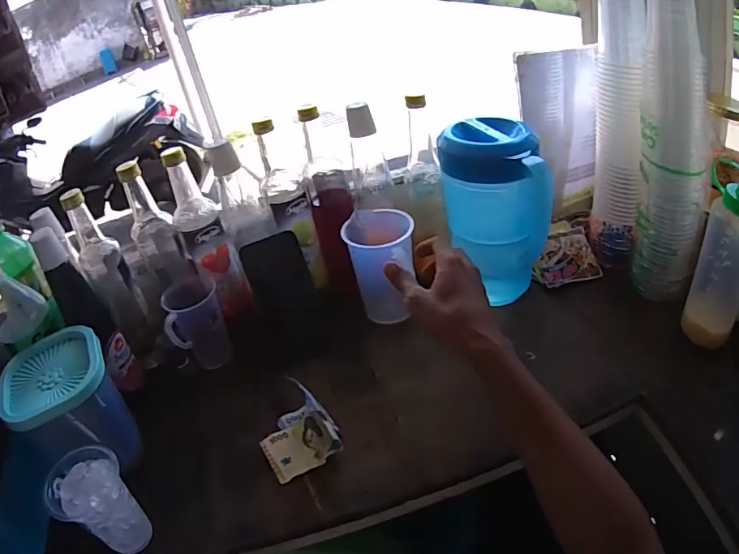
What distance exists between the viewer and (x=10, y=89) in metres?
0.456

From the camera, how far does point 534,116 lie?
0.698m

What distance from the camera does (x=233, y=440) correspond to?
55.3 centimetres

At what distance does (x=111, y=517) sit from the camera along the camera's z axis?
0.390 meters

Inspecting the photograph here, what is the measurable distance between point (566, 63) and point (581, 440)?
58.5 centimetres

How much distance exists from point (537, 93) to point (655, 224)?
25.1 centimetres

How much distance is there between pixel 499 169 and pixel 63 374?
53.9 centimetres

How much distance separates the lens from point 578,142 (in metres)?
0.741

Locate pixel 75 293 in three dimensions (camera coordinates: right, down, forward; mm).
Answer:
(-346, 14, 523)

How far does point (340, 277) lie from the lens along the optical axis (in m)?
0.741

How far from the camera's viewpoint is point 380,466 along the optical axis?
1.639ft

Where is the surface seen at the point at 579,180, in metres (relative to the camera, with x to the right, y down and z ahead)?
(0.355, -0.165, 0.777)

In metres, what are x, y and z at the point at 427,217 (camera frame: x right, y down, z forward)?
(0.083, -0.085, 0.710)

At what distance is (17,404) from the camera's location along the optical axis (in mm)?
427

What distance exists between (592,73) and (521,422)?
1.853 feet

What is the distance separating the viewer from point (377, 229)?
0.663m
